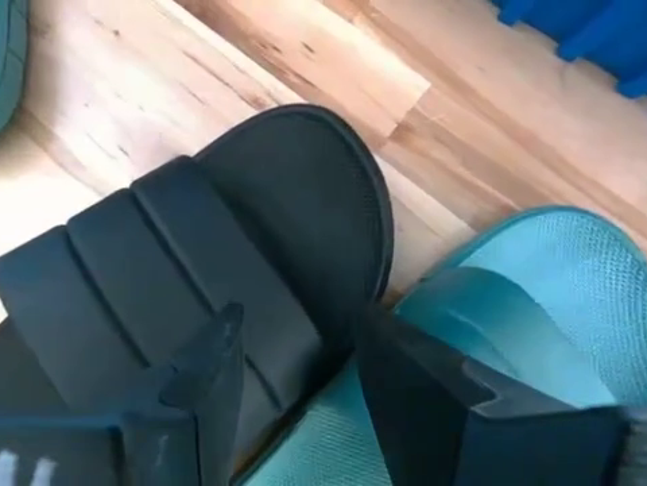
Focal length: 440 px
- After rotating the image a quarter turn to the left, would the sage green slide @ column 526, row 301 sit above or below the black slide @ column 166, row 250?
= above
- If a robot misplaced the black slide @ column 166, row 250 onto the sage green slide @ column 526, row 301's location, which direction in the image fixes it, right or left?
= left
